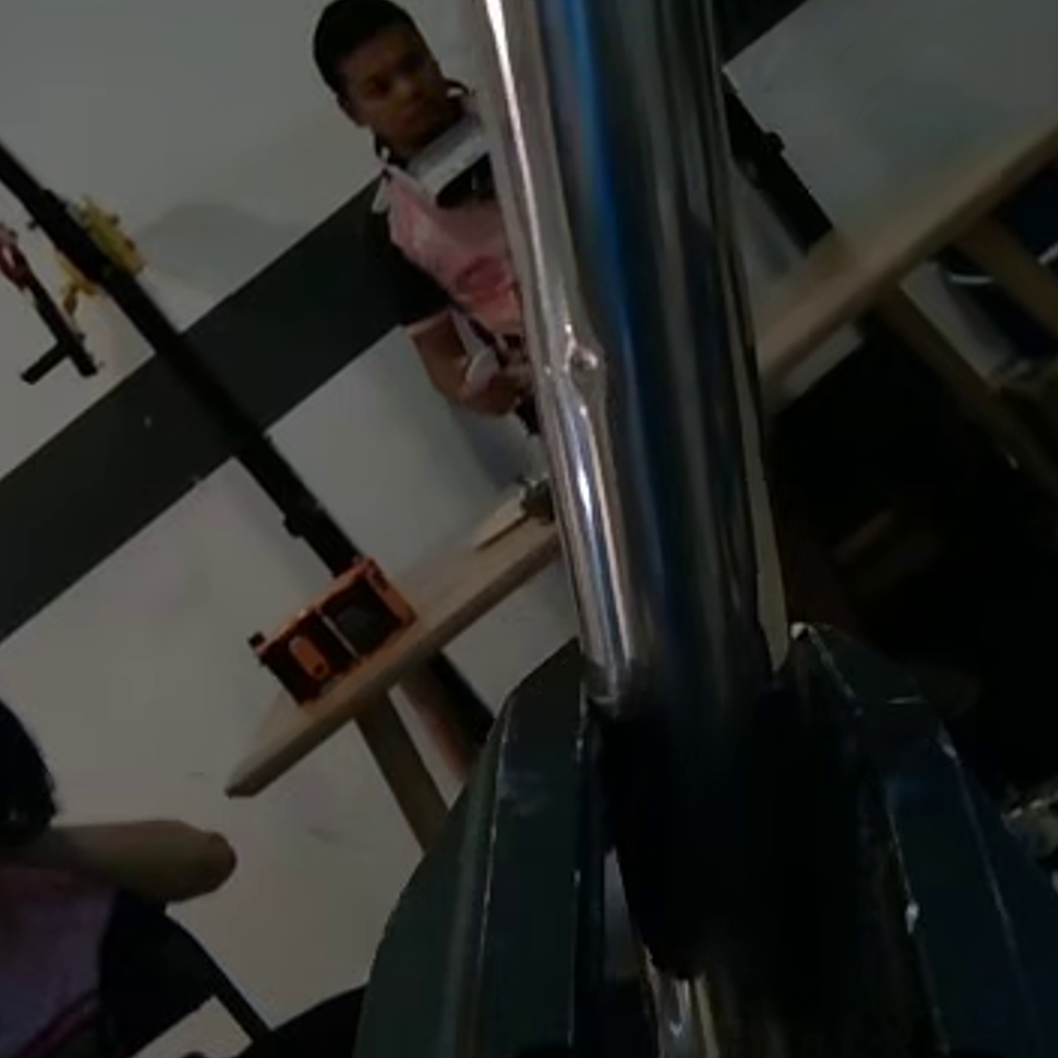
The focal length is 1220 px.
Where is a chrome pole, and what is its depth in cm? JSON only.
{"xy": [593, 13], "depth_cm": 8.1}
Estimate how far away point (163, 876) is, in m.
1.164
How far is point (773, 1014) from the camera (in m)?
0.098
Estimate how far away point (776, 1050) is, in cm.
9.9
